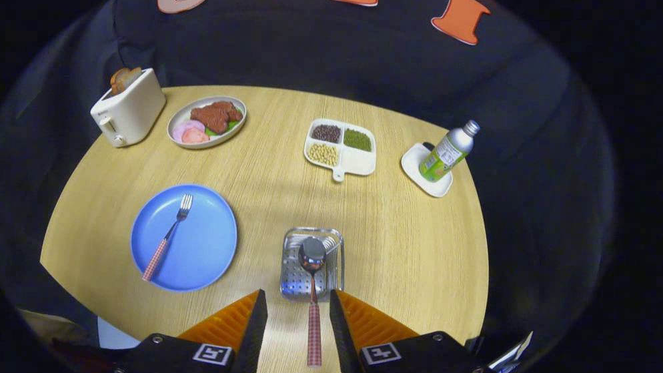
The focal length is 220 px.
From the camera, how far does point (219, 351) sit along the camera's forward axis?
0.052m

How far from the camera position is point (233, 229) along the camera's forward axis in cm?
30.9

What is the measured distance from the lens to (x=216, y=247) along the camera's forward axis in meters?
0.297

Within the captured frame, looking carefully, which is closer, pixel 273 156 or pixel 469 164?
pixel 273 156

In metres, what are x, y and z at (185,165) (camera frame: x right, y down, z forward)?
(-0.299, -0.058, 0.378)

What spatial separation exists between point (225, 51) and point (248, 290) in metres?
0.757

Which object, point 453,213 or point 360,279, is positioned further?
point 453,213

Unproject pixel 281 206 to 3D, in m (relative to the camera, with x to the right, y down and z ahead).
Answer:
(-0.087, 0.039, 0.370)

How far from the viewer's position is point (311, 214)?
373 millimetres

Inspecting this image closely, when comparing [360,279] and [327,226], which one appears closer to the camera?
[360,279]

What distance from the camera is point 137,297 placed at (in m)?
0.206

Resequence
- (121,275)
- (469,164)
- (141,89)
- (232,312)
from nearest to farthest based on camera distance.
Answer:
(232,312)
(121,275)
(141,89)
(469,164)

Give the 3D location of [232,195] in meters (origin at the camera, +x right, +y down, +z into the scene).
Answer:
(-0.176, 0.016, 0.363)

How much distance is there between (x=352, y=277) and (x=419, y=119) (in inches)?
24.70

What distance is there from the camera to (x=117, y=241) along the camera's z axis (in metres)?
0.247

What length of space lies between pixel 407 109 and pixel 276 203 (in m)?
0.559

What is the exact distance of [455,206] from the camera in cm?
45.1

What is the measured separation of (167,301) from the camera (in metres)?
0.224

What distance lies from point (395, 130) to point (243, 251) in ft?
1.606

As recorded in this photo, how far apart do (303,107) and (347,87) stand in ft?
0.606

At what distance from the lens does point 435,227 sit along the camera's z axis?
1.338ft

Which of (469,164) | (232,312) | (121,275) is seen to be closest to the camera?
(232,312)

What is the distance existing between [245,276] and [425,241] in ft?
1.092
